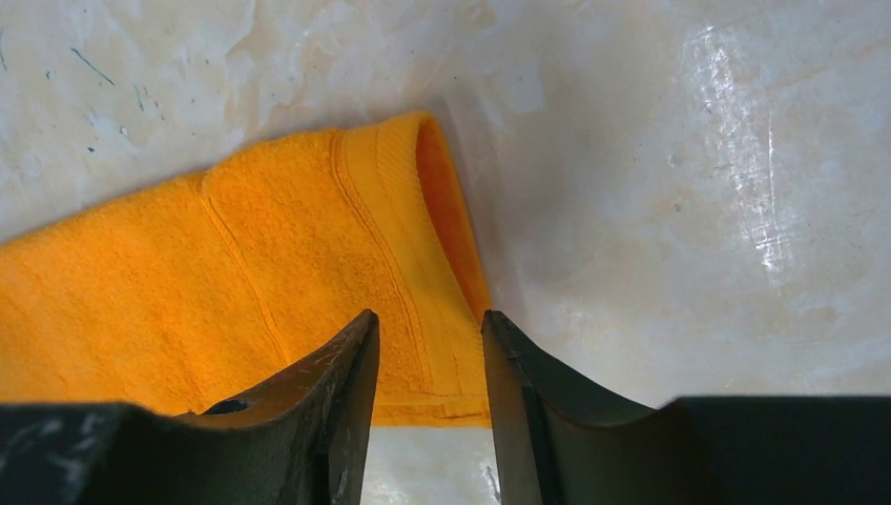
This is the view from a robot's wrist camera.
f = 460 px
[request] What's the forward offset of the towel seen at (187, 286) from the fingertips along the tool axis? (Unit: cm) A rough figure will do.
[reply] 5
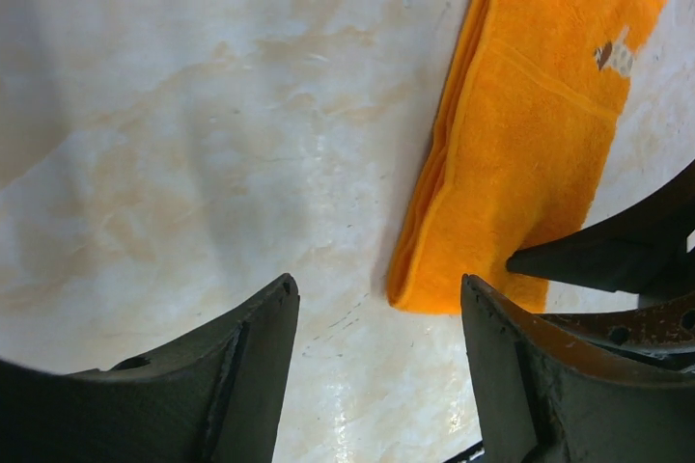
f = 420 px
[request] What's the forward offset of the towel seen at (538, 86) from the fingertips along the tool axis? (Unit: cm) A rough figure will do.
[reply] 13
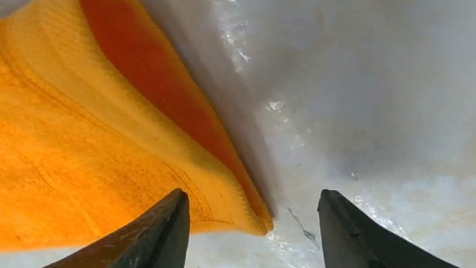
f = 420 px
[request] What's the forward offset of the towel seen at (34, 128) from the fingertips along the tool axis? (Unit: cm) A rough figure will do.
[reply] 4
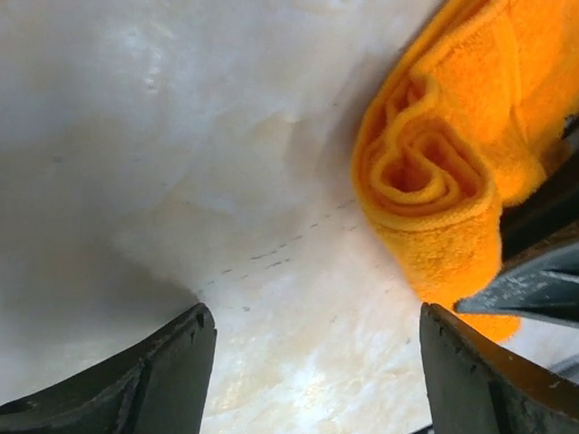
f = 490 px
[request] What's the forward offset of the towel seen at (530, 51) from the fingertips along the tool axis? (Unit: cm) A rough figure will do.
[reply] 8
